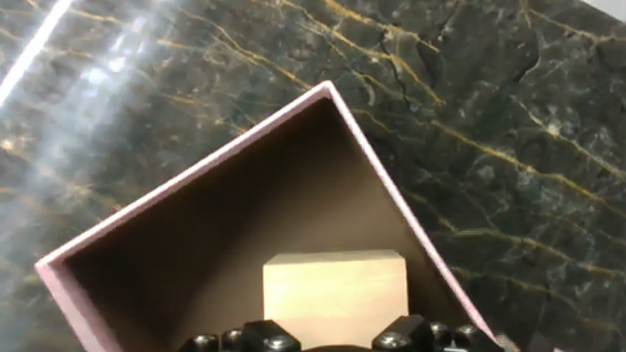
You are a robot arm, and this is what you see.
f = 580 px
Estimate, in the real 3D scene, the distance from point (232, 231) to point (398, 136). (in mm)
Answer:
117 mm
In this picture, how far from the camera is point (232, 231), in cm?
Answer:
35.3 cm
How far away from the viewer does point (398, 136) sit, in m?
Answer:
0.358 m
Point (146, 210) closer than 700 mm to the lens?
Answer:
yes
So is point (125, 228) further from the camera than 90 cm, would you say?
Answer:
no
